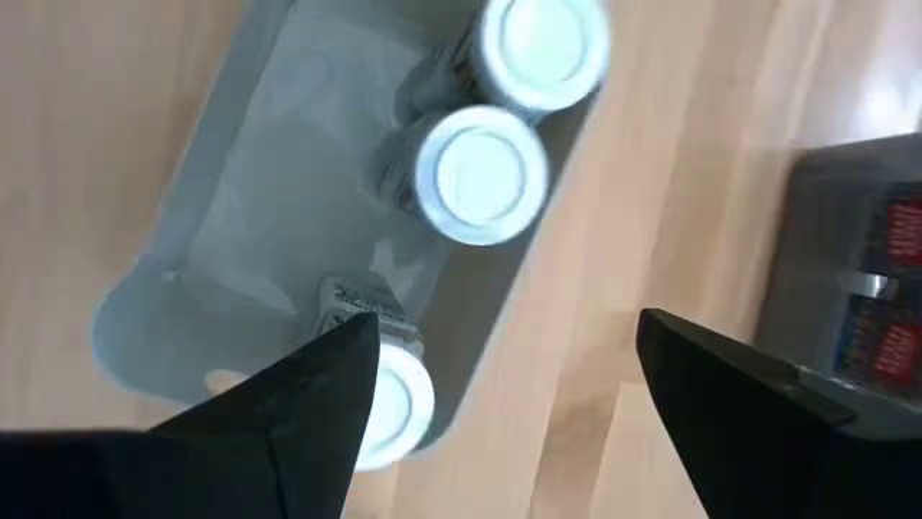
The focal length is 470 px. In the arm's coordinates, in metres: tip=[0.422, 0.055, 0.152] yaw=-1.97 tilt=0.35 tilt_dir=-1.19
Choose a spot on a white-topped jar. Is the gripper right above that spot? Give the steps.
White-topped jar: at (466, 178)
Going straight down, the gripper lands at: (407, 262)
Error right in the picture ≈ 0.004 m
Error up in the picture ≈ 0.040 m
Picture right, in the arm's axes = (cos(yaw), sin(yaw)) = (cos(-1.97), sin(-1.97)) = (-0.389, -0.921)
Picture up, in the arm's axes = (-sin(yaw), cos(yaw)) = (0.921, -0.389)
Move = error right × picture right + error up × picture up = 0.004 × (-0.389, -0.921) + 0.040 × (0.921, -0.389) = (0.035, -0.019) m
Goal = tip + move = (0.422, 0.055) + (0.035, -0.019) = (0.457, 0.036) m
Length of the move = √(0.035² + (-0.019)²) = 0.040 m
Lined up (within 0.02 m)? 0.040 ≥ 0.02, so no
